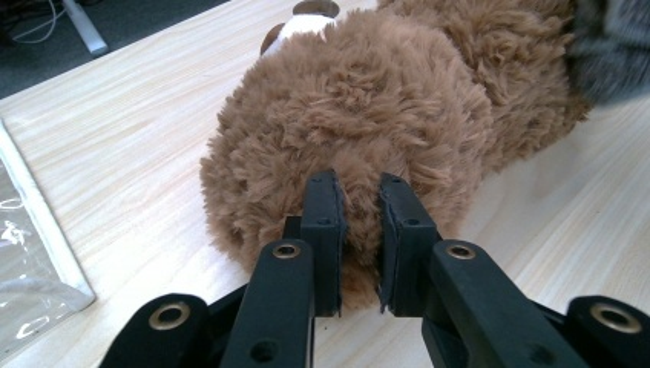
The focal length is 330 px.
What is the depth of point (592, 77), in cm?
17.7
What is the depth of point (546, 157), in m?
0.23
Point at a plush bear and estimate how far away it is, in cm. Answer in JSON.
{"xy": [420, 94], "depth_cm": 12.0}
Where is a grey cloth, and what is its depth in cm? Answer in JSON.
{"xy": [610, 48], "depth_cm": 16.7}
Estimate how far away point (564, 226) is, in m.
0.20
